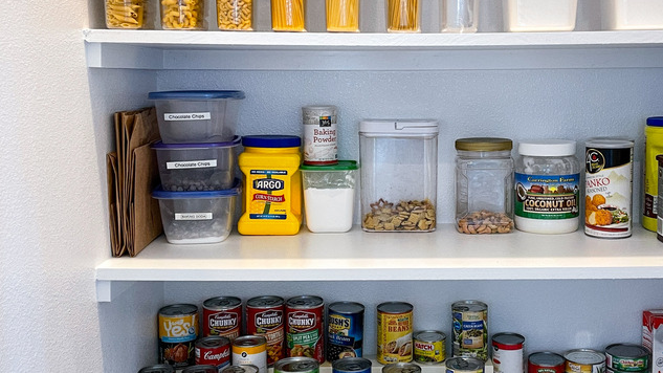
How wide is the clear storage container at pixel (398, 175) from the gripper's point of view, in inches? about 4.4 in
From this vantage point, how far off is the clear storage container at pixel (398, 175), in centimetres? about 176.6 cm
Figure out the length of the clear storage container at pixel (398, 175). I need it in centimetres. about 16.3 cm
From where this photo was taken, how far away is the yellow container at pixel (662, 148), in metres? about 1.712 m
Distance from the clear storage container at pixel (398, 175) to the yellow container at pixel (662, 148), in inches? about 15.1 in
